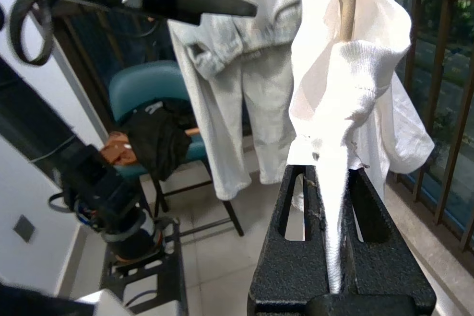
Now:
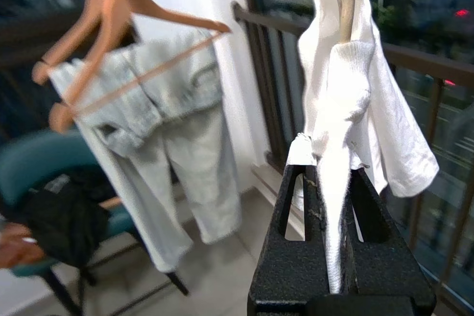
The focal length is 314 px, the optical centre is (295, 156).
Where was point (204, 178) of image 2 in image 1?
[271, 117]
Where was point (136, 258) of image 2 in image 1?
[204, 195]
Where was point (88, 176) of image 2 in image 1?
[178, 107]
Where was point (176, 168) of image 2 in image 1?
[248, 103]
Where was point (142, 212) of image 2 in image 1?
[215, 138]
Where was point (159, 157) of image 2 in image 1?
[235, 88]
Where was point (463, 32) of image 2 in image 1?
out of view
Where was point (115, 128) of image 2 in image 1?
[204, 50]
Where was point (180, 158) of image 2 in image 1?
[253, 93]
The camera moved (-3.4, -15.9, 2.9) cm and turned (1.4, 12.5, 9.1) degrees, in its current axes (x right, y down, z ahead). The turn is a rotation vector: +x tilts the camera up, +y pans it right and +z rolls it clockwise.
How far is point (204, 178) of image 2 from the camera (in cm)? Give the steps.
Same point in image 1: (271, 117)
Lens distortion: small
With the camera's turn undone = (271, 117) rotated by (-1.4, -12.5, -9.1) degrees = (195, 133)
Disparity in y = 133 - 178 = -45 px
Pixels from centre = 133 - 156 = -23 px
Depth = (focal length * move down - pixels from centre * move ahead) / disparity = (314 * (-15.9) - (-23) * 2.9) / (-45) = (-4992.6 - (-66.7)) / (-45) = -4925.9 / (-45) = 109.5 cm
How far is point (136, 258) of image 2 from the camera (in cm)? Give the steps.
Same point in image 1: (204, 195)
Lens distortion: small
With the camera's turn undone = (204, 195) rotated by (-1.4, -12.5, -9.1) degrees = (132, 228)
Disparity in y = 228 - 258 = -30 px
Pixels from centre = 228 - 156 = 72 px
Depth = (focal length * move down - pixels from centre * move ahead) / disparity = (314 * (-15.9) - 72 * 2.9) / (-30) = (-4992.6 - 208.8) / (-30) = -5201.4 / (-30) = 173.4 cm
